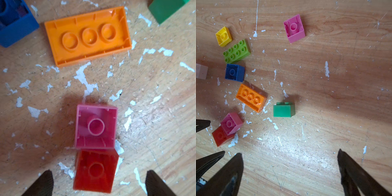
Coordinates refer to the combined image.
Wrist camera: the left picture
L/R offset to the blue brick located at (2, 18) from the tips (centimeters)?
left by 6.5 centimeters
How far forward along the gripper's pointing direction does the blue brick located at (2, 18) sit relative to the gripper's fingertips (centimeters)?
approx. 4.0 centimeters
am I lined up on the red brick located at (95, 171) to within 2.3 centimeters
yes
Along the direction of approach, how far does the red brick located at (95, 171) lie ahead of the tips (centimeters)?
approx. 1.1 centimeters
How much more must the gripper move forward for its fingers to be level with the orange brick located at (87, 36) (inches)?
approx. 2.2 inches
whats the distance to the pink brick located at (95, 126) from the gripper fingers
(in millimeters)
approx. 34 millimeters
